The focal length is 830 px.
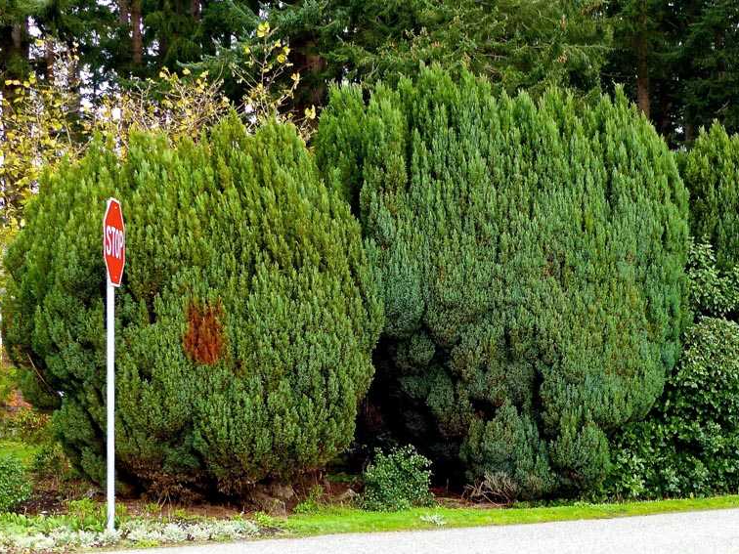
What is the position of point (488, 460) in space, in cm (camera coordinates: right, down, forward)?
(133, 206, 929)

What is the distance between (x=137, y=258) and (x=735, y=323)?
23.2 ft

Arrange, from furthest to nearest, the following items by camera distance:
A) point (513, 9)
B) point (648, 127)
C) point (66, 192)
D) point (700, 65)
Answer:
point (700, 65) → point (513, 9) → point (648, 127) → point (66, 192)

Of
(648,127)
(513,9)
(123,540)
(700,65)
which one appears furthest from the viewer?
(700,65)

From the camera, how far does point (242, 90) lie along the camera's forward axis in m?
21.5

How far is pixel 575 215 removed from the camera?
9407 mm

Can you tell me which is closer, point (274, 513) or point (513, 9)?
point (274, 513)

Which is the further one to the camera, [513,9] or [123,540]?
[513,9]

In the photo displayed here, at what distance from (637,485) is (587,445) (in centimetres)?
101

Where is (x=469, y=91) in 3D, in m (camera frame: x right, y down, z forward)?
(1.15, -2.14, 9.56)

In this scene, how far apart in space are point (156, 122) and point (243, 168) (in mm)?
4190

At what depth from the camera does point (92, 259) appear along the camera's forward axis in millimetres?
7956

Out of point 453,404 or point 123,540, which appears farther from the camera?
point 453,404

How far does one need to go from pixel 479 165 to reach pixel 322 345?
2770 millimetres

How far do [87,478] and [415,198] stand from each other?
451 cm

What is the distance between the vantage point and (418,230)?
911cm

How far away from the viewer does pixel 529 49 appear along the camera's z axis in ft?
60.0

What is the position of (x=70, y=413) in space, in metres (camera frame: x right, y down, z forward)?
(-2.92, 1.34, 8.19)

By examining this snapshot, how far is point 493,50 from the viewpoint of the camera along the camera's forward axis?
1864 centimetres

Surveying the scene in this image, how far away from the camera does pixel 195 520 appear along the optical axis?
770 centimetres

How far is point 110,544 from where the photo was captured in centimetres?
666

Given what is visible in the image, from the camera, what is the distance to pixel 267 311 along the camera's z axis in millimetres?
8073

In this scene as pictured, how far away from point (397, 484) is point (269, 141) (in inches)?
156
